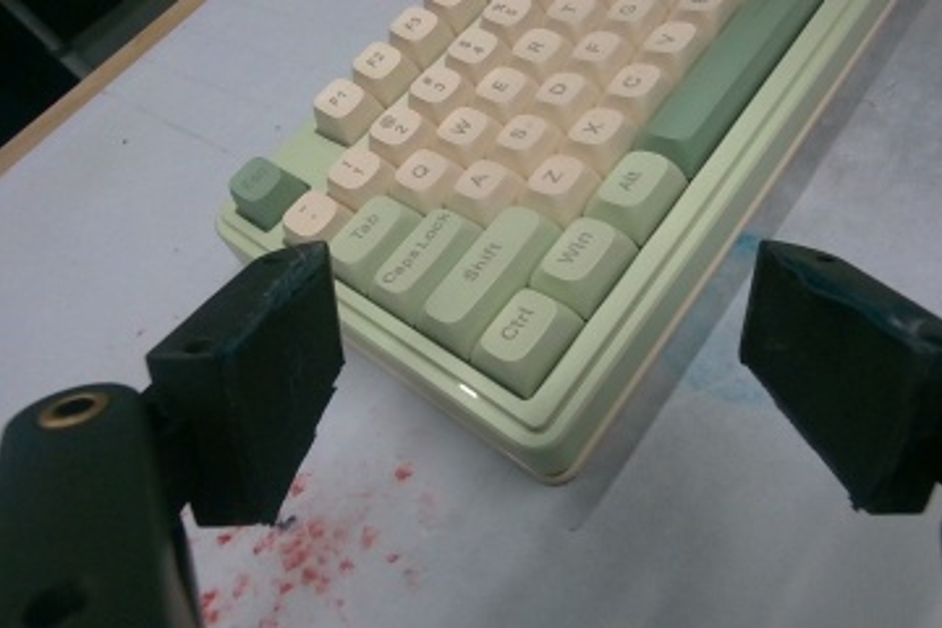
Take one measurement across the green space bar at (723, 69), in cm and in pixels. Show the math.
True size ≈ 1.7 cm
Endpoints: (704, 55), (754, 92)
Size in pixels = √((754 - 704)² + (92 - 55)²) = 62 px
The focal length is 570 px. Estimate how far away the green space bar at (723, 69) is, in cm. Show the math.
Depth = focal length · true size / size in pixels = 570 · 1.7 / 62 = 15.6 cm
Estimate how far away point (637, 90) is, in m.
0.154
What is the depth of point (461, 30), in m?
0.197
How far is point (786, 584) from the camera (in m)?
0.112
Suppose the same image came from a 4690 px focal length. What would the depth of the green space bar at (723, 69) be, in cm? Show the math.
Depth = focal length · true size / size in pixels = 4690 · 1.7 / 62 = 128.6 cm
